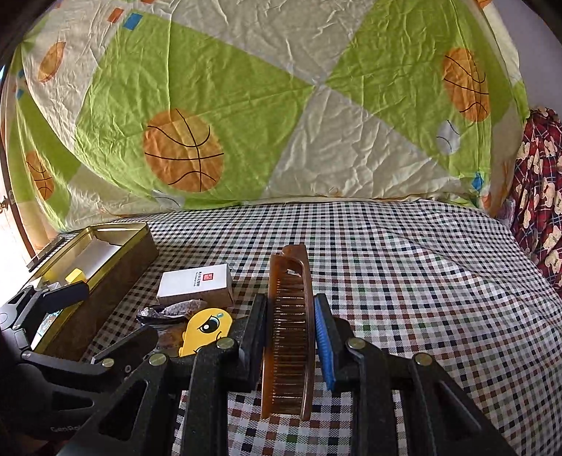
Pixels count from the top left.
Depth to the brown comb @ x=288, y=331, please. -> Roughly 10.2cm.
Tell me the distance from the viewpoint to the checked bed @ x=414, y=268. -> Roughly 22.8cm.
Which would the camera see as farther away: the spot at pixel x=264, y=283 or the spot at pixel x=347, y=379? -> The spot at pixel x=264, y=283.
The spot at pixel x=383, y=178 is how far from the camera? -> Roughly 35.9cm.
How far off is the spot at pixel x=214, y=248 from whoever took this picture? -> Roughly 30.5cm.
